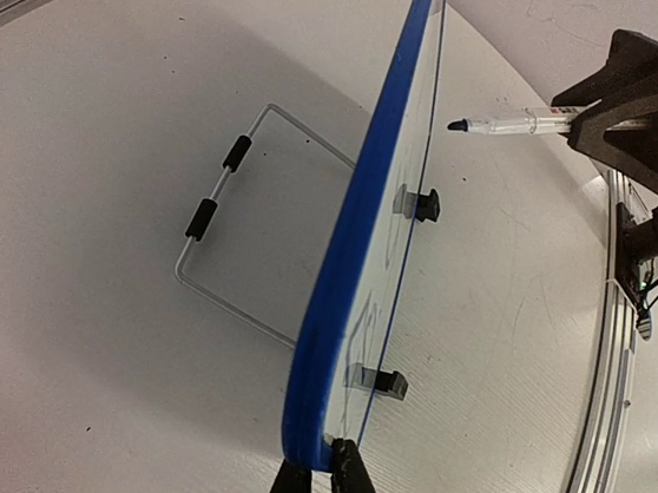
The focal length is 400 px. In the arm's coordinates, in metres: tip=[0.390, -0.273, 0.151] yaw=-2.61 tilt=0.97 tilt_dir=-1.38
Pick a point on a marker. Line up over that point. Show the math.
Marker: at (528, 120)
Spot straight below the gripper: (217, 436)
Error right in the picture ≈ 0.066 m
Error up in the picture ≈ 0.108 m
Picture right, in the arm's axes = (cos(yaw), sin(yaw)) = (cos(-2.61), sin(-2.61)) = (-0.862, -0.507)
Picture up, in the arm's axes = (-sin(yaw), cos(yaw)) = (0.507, -0.862)
Move = error right * picture right + error up * picture up = 0.066 * (-0.862, -0.507) + 0.108 * (0.507, -0.862) = (-0.002, -0.127) m
New position = tip + move = (0.390, -0.273) + (-0.002, -0.127) = (0.388, -0.400) m
Length of the move = sqrt((-0.002)^2 + (-0.127)^2) = 0.127 m
Lined up before moving (within 0.02 m)? 0.127 >= 0.02, so no
